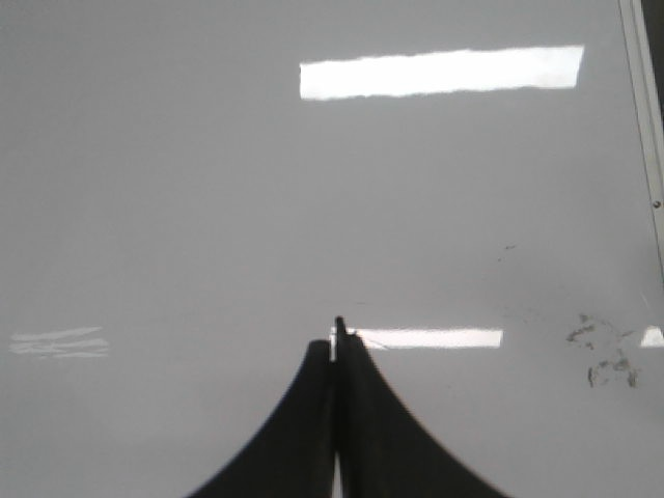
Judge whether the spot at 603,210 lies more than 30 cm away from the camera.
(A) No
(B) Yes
B
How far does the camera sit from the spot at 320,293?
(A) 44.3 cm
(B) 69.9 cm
A
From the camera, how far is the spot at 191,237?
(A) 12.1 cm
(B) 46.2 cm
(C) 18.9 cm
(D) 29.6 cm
B
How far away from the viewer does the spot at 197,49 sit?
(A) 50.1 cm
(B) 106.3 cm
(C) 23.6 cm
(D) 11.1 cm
A
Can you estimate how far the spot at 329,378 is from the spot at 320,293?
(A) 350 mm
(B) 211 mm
A
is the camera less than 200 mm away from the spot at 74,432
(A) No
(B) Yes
A
